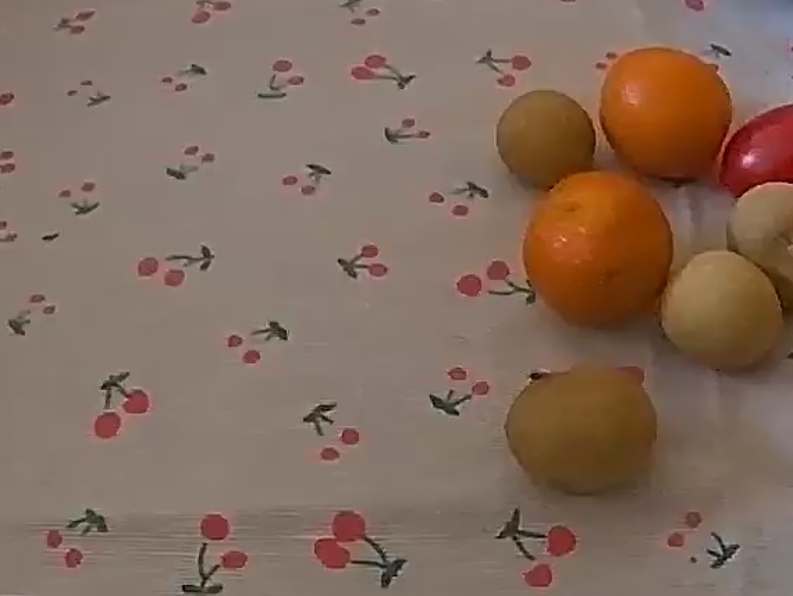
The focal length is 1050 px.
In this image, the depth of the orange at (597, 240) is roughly 8.7 inches.
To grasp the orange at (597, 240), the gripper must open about 1.3 inches.
